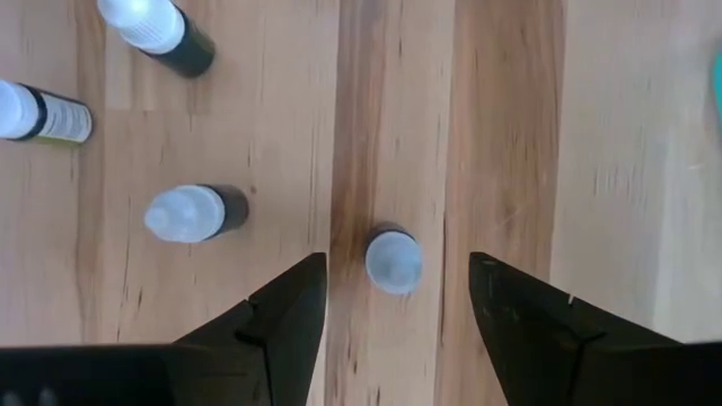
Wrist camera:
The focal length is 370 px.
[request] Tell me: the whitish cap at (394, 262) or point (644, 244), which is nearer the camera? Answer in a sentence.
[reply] The whitish cap at (394, 262) is closer.
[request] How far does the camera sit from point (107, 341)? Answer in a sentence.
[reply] That's 0.142 m.
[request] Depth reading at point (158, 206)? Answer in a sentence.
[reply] The camera is 0.098 m from point (158, 206).
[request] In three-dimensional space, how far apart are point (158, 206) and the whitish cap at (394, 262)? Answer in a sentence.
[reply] My estimate is 0.067 m.
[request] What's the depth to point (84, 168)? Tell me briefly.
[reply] 0.138 m or so.
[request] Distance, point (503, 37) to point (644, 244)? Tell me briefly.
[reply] Looks like 0.100 m.
